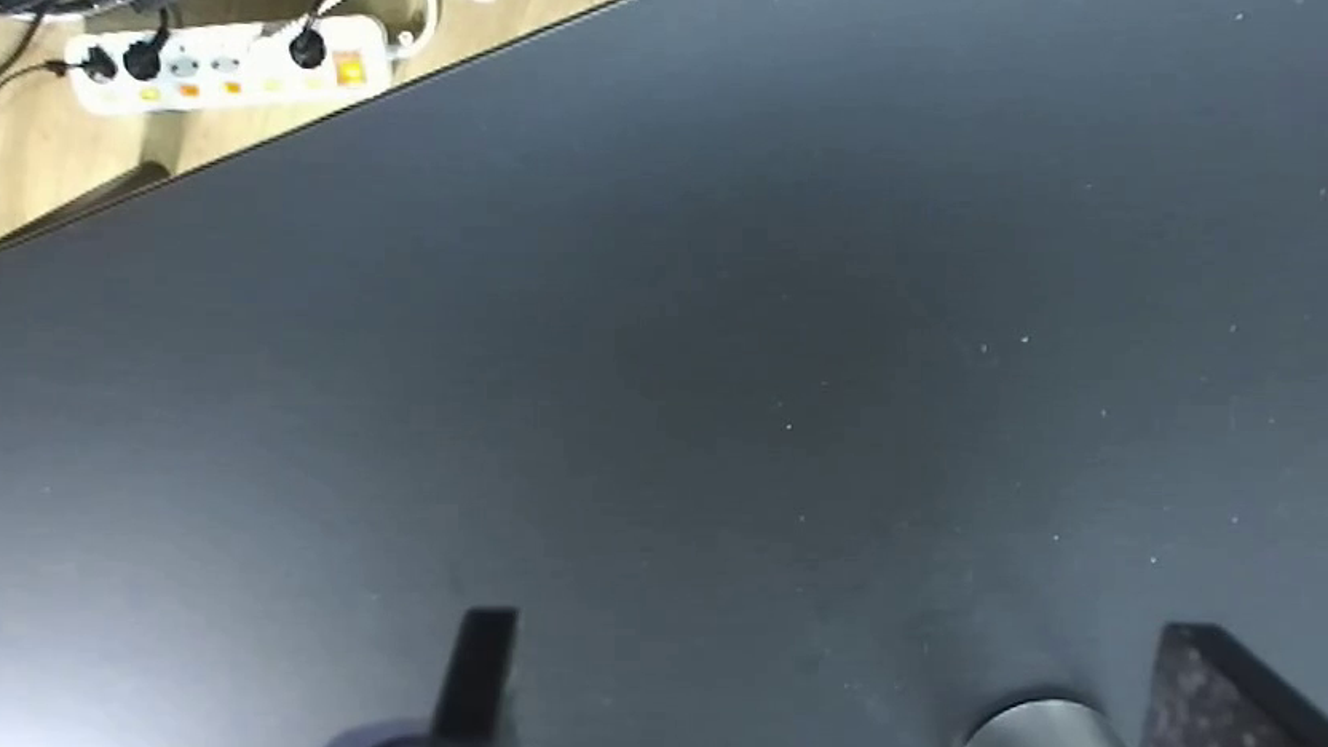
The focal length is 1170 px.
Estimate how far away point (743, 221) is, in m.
0.54
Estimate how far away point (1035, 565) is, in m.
0.63
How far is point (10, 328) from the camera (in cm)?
56.3
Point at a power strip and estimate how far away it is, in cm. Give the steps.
Position in the image: (227, 67)
Endpoints: (67, 77), (387, 55)
Size in the image = sqrt((387 - 67)^2 + (77 - 55)^2) = 321 px
Actual size: about 30.9 cm
Depth = focal length * actual size / size in the image = 1170 * 30.9 / 321 = 112.6 cm
